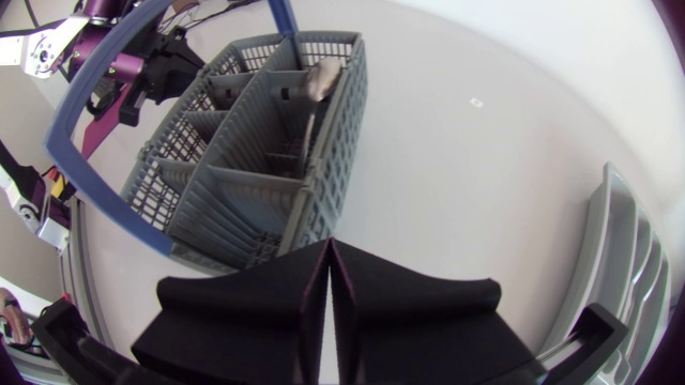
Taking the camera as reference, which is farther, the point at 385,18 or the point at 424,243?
the point at 385,18

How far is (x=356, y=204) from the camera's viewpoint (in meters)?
0.24

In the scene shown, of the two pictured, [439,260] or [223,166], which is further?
[439,260]

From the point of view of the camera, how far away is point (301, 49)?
23.2cm

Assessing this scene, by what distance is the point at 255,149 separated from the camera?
20.2 cm

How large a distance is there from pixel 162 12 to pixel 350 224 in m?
0.28

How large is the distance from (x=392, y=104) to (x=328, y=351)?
29.4 cm

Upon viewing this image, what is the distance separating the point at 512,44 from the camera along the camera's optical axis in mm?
369

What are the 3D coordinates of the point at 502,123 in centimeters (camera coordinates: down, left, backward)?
(-7.9, -23.6, -27.2)

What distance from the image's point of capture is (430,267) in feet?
0.65

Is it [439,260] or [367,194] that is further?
[367,194]

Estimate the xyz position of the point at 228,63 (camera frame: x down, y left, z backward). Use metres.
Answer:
(-0.132, 0.118, -0.234)

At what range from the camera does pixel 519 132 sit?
0.26 metres

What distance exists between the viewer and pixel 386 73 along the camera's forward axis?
34.3 cm

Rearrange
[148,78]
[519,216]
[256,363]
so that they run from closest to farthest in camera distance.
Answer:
[256,363] < [148,78] < [519,216]

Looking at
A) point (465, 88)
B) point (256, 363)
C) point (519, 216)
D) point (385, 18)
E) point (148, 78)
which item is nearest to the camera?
point (256, 363)

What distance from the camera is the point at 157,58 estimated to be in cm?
17.7

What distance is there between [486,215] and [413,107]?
0.546 ft

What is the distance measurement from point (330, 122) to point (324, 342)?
0.18m

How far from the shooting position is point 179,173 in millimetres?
164

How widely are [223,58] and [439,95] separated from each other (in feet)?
0.94

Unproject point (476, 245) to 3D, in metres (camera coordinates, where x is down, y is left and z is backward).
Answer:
(0.063, -0.140, -0.201)

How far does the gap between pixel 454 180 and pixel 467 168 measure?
0.03 metres
